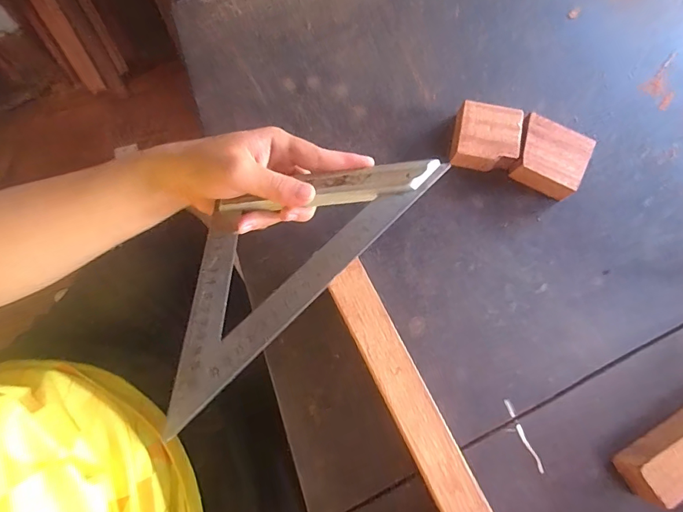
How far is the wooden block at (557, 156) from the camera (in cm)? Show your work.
Endpoints: (525, 122), (593, 152)
True size: about 6.8 cm
Size in the image = sqrt((593 - 525)^2 + (152 - 122)^2) = 74 px
Focal length: about 440 px
Depth = focal length * true size / size in the image = 440 * 6.8 / 74 = 40.4 cm
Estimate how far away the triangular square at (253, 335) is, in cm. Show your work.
Endpoints: (164, 439), (447, 164)
True size: about 29.4 cm
Size in the image = sqrt((447 - 164)^2 + (439 - 164)^2) = 395 px
Depth = focal length * true size / size in the image = 440 * 29.4 / 395 = 32.7 cm
